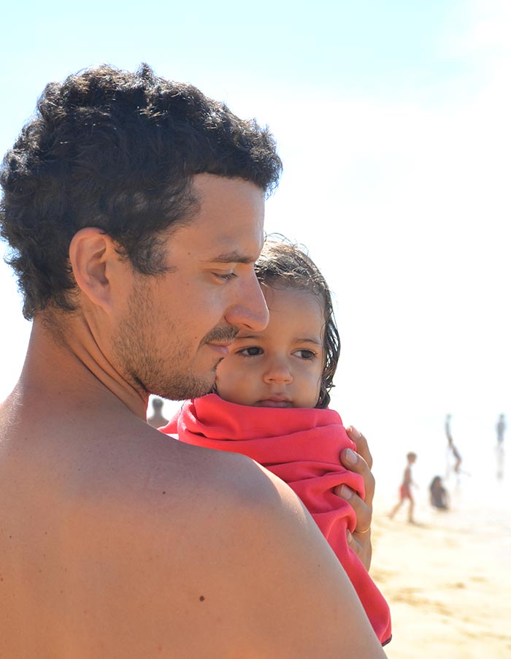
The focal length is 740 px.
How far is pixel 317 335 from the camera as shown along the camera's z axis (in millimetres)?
2979

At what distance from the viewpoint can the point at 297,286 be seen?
2988 millimetres

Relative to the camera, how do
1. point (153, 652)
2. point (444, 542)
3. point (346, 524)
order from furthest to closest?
point (444, 542) → point (346, 524) → point (153, 652)

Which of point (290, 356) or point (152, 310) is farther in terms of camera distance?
point (290, 356)

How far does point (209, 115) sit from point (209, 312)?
20.6 inches

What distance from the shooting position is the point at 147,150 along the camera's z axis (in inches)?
72.7

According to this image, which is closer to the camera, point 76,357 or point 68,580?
point 68,580

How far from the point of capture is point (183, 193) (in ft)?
6.05

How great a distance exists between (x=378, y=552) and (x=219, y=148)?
1175 centimetres

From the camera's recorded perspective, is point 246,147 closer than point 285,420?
Yes

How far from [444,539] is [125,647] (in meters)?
14.1

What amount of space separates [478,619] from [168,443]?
813cm

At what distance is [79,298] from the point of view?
1.90 metres

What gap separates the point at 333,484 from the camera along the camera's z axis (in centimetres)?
249

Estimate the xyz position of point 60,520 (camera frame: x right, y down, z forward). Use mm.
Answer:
(-409, 400, 1558)

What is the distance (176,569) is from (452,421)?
61.5 meters

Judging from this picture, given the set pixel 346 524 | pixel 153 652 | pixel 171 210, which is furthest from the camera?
pixel 346 524

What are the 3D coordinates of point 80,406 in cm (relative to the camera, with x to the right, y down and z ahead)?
(-41, 18, 177)

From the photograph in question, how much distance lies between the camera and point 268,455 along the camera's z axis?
8.39ft

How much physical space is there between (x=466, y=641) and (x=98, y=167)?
7.19 meters

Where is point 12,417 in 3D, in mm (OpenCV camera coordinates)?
(-580, 210, 1773)

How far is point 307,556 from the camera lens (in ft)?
5.04

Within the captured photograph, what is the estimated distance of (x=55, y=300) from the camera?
6.37 ft
